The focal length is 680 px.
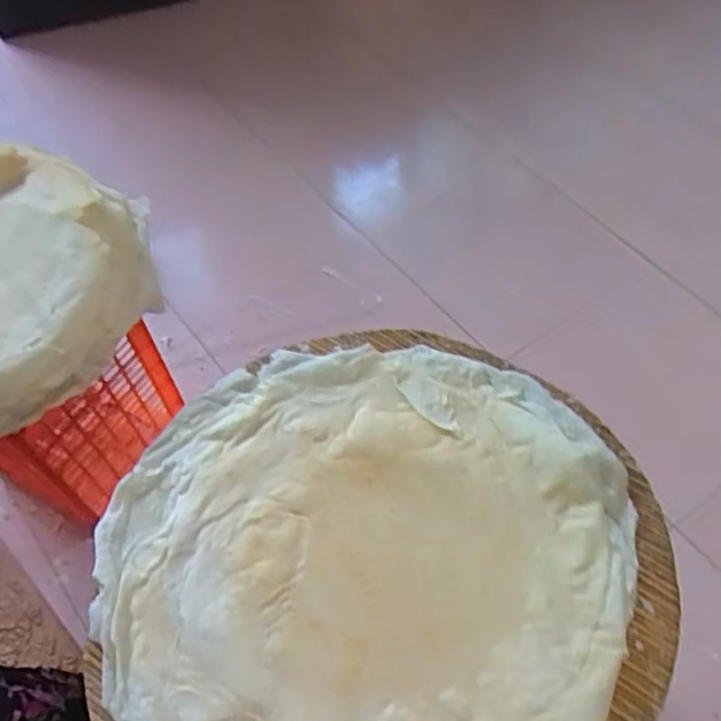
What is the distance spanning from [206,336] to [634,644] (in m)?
1.160

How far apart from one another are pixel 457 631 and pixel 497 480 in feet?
0.607

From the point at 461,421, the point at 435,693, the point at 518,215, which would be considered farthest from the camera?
the point at 518,215

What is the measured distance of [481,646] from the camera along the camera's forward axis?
0.674 metres

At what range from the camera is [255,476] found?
0.801 meters

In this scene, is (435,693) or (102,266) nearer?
(435,693)

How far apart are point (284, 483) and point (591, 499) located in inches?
14.14

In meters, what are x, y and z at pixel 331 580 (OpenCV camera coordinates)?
(-0.031, 0.243, 0.718)

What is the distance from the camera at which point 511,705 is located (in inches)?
25.00

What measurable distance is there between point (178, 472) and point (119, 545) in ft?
0.355

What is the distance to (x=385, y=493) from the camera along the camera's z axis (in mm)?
786

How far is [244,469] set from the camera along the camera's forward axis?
80.9cm

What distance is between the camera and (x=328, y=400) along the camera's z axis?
2.843 feet

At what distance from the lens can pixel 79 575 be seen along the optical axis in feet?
4.112

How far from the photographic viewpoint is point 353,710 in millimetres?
647

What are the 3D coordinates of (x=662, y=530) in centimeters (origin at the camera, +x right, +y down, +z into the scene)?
(35.1, 19.9, 75.2)

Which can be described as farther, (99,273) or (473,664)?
(99,273)

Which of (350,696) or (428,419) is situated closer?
(350,696)

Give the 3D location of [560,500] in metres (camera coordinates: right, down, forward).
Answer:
(0.233, 0.165, 0.764)

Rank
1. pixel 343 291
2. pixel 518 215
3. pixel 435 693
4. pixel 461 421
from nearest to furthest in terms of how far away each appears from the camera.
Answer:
pixel 435 693 → pixel 461 421 → pixel 343 291 → pixel 518 215

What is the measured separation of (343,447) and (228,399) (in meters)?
0.170

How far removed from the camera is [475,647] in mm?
673

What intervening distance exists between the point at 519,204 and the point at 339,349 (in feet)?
3.827
